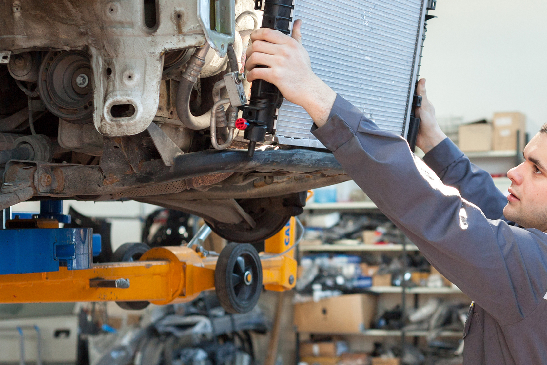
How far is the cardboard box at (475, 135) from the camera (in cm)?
607.0
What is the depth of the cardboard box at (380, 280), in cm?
626.2
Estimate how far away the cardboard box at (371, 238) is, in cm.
626.2
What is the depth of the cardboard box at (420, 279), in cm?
620.3
